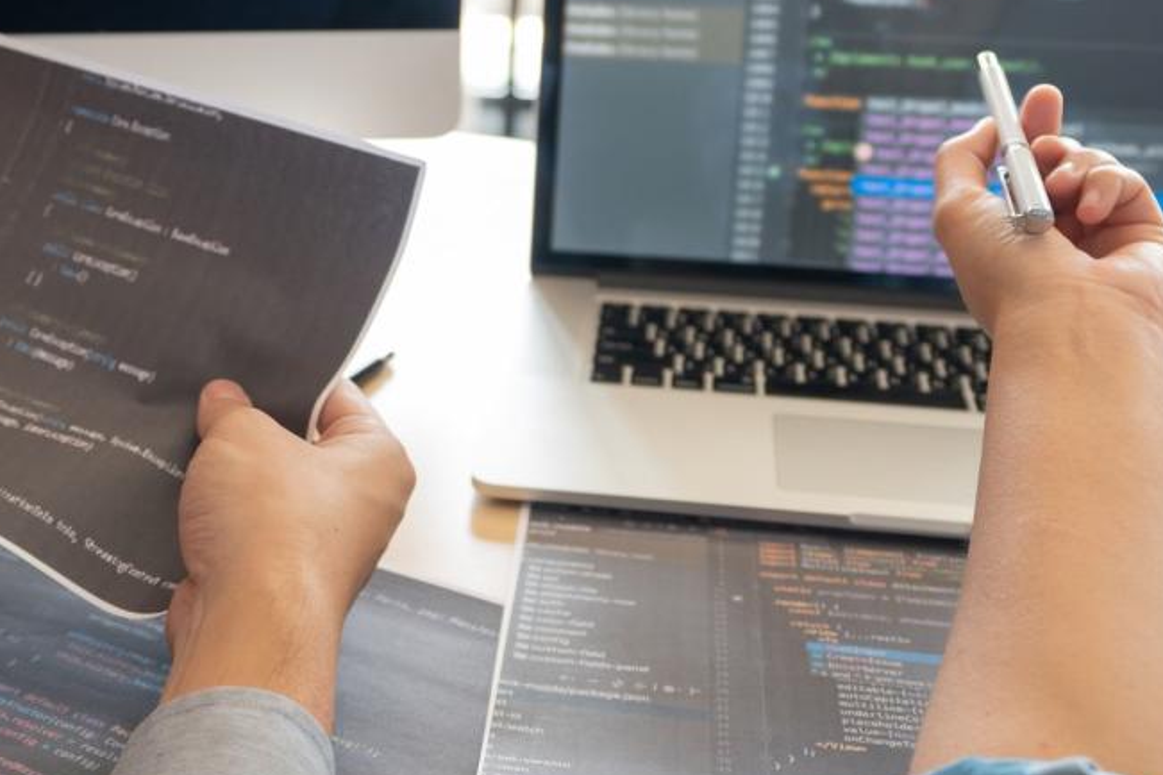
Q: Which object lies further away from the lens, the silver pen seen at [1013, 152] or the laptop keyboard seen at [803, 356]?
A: The laptop keyboard.
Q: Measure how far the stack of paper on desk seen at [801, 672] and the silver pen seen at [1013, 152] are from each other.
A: 20.7 cm.
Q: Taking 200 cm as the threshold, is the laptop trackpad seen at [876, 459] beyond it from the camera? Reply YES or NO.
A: NO.
